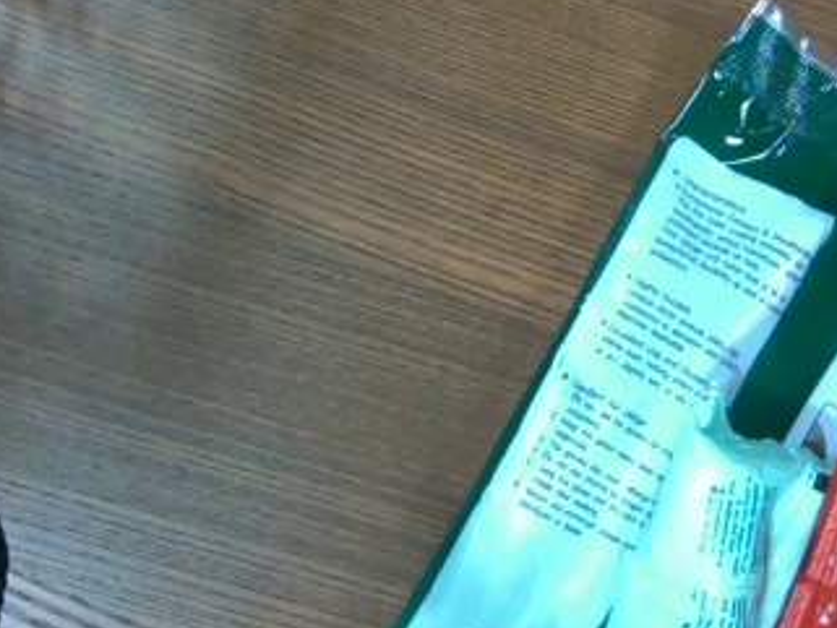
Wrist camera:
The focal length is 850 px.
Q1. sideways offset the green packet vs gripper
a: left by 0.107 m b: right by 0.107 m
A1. b

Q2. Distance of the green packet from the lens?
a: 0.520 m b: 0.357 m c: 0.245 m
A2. c

